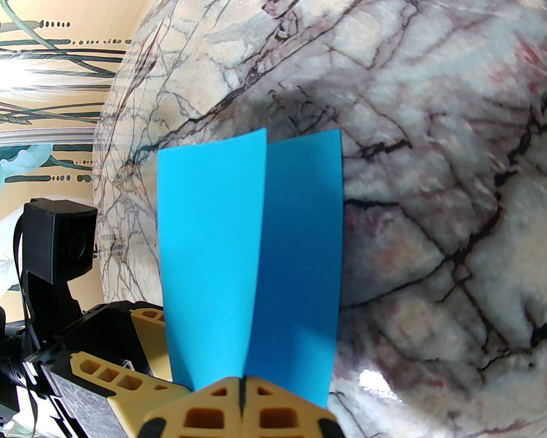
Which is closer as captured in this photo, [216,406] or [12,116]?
[216,406]

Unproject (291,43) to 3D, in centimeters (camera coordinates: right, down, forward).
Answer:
(1.0, -7.6, 11.1)

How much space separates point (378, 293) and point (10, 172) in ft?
2.788

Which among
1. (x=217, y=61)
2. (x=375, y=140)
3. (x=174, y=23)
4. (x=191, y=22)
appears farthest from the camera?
(x=174, y=23)

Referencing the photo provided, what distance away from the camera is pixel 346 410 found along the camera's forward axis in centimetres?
9.9

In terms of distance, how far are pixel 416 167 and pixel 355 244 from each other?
3.4 cm

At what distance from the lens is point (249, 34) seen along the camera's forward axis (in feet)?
0.434

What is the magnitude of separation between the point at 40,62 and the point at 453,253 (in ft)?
1.966

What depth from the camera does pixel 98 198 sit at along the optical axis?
1.786 ft

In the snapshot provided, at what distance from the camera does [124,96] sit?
348mm

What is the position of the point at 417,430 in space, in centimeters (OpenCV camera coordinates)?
(5.4, 7.5, 7.3)

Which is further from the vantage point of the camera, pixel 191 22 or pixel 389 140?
pixel 191 22

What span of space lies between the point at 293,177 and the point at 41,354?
16.6 centimetres

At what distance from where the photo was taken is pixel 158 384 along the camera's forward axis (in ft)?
0.367

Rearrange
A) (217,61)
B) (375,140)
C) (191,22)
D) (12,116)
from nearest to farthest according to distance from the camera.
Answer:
(375,140) → (217,61) → (191,22) → (12,116)

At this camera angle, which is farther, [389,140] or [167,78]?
[167,78]

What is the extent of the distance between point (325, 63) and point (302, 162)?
0.040 metres

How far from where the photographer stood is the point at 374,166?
0.295 feet

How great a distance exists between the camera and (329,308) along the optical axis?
10.5cm

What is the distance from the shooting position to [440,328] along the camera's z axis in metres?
0.073

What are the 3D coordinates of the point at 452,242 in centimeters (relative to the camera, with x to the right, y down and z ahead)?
(5.1, 0.6, 7.1)

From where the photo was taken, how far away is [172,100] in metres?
0.209

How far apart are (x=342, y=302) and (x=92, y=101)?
0.674 metres
